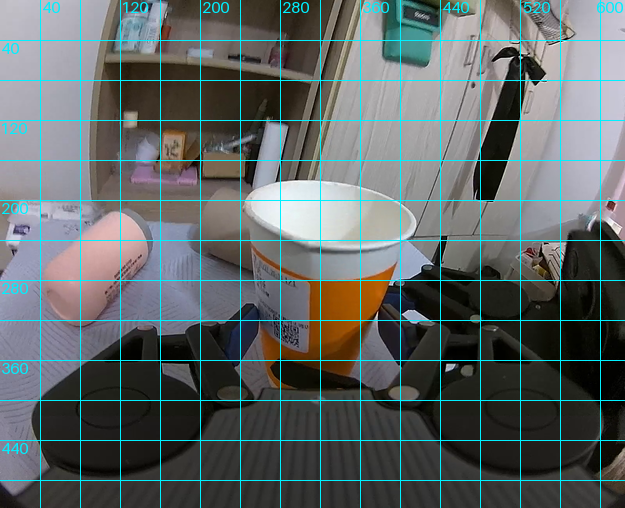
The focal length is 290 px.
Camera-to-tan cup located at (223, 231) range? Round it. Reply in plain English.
Close to 0.28 m.
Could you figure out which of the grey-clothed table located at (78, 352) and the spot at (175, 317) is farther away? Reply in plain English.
The spot at (175, 317) is deeper.
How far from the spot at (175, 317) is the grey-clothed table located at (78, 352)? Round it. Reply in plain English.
About 0.09 m apart.
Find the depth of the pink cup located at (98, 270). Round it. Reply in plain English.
Looks like 0.18 m.
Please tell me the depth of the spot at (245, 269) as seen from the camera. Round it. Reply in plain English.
Its depth is about 0.31 m.
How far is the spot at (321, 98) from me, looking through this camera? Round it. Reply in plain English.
The spot at (321, 98) sits about 0.59 m away.
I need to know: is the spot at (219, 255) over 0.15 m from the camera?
yep
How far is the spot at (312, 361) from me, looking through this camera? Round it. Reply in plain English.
I'd say 0.13 m.
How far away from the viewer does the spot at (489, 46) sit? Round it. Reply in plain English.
I'd estimate 0.60 m.
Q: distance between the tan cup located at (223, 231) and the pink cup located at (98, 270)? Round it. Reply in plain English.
They're about 0.13 m apart.
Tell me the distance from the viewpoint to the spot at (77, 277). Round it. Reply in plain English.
Its depth is about 0.16 m.
